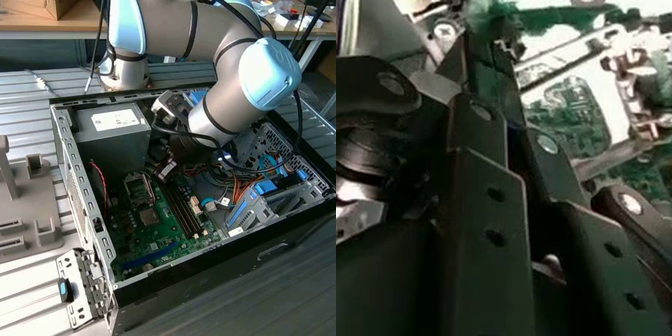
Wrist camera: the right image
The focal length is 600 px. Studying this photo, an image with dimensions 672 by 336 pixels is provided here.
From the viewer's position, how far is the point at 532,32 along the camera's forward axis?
0.18 meters

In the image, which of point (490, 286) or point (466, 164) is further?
point (466, 164)

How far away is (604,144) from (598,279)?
0.428ft

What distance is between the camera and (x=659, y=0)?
0.17 metres

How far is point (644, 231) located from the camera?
0.390 ft

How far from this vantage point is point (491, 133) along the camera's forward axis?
4.79 inches

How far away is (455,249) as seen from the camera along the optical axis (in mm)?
79

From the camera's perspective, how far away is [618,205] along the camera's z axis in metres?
0.12

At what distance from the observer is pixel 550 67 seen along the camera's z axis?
19.0cm

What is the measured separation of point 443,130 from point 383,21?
3.55 inches

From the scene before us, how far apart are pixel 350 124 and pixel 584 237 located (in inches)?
1.74

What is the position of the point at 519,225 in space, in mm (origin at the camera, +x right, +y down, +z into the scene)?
(2, 9, 92)

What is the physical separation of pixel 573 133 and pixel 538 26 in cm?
4.9

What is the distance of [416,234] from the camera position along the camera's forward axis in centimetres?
8.7

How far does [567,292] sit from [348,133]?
0.155ft

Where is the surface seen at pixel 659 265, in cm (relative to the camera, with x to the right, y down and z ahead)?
(2.8, 1.8, 11.5)

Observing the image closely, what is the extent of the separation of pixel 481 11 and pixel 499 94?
0.142 feet

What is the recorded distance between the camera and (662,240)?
0.12 meters

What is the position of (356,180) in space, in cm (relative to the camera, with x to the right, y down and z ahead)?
(-2.8, 0.2, 11.0)
